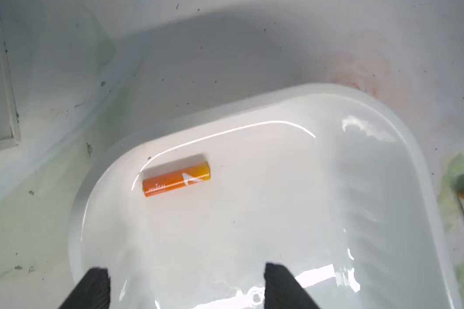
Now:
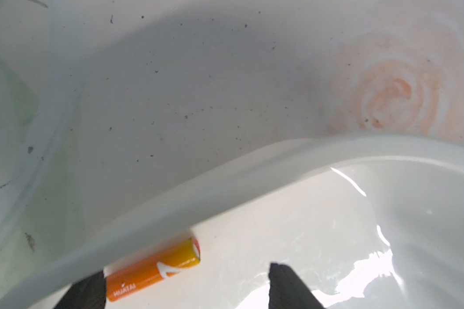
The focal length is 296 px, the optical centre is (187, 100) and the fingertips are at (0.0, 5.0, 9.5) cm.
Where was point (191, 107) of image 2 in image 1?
[221, 75]
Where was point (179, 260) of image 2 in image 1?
[198, 173]
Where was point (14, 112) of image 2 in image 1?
[96, 55]
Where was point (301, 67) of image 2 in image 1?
[295, 64]
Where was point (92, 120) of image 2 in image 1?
[151, 71]
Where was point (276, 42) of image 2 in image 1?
[282, 44]
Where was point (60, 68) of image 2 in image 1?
[135, 32]
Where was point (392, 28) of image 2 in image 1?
[353, 50]
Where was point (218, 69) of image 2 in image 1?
[243, 54]
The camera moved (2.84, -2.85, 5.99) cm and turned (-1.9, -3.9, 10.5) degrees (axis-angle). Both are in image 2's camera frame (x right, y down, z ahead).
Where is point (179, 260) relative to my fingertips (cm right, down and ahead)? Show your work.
Same point in image 1: (198, 173)
Lens distortion: small
With the camera's turn undone = (198, 173) rotated by (1.9, 3.9, -10.5) degrees = (230, 158)
Shift in y = 158 - 260 = -102 px
Pixels from centre = 158 - 100 = 58 px
Depth = (focal length · move down - pixels from centre · move ahead) / shift = (296 · (-2.85) - 58 · 5.99) / (-102) = (-843.6 - 347.42) / (-102) = -1191.02 / (-102) = 11.7 cm
Right of the camera ≈ -0.3 cm
Down from the camera ≈ 5.9 cm
Offset = (right, down, depth) - fingertips = (-0.3, 5.9, 11.7) - (0.0, 5.0, 9.5) = (-0.3, 0.9, 2.2) cm
Between the fingers? no
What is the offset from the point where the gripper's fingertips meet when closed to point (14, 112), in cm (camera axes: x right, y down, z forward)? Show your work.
Same point in image 1: (96, 55)
Lens distortion: small
With the camera's turn undone = (96, 55) rotated by (1.9, 3.9, -10.5) degrees = (110, 61)
Shift in x = 110 - 14 = 96 px
Pixels from centre = 110 - 187 = -77 px
Depth = (focal length · move right - pixels from centre · move ahead) / shift = (296 · 2.84 - (-77) · 5.99) / 96 = (840.64 - (-461.23)) / 96 = 1301.87 / 96 = 13.6 cm
Right of the camera = (x - centre x) · depth / focal length = (14 - 187) · 13.6 / 296 = -7.9 cm
Down from the camera = (y - centre y) · depth / focal length = (112 - 100) · 13.6 / 296 = 0.6 cm
Offset = (right, down, depth) - fingertips = (-7.9, 0.6, 13.6) - (0.0, 5.0, 9.5) = (-7.9, -4.4, 4.1) cm
Between the fingers? no
